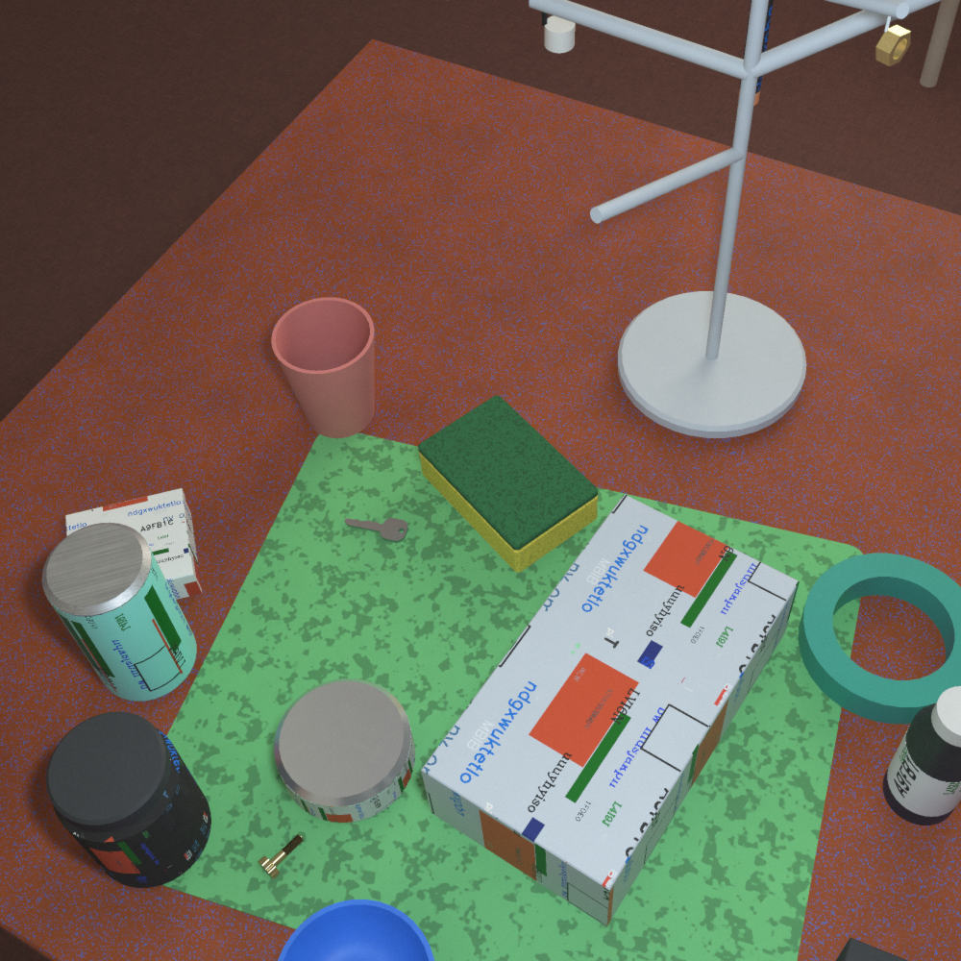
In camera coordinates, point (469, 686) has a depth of 823 millimeters.
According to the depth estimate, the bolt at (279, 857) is 753 millimeters from the camera.
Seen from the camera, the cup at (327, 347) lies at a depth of 948 millimeters.
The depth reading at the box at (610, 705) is 735 millimeters.
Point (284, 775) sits 759 millimeters from the camera.
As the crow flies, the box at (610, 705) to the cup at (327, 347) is 369 millimeters.
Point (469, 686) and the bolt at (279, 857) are 162 millimeters apart.
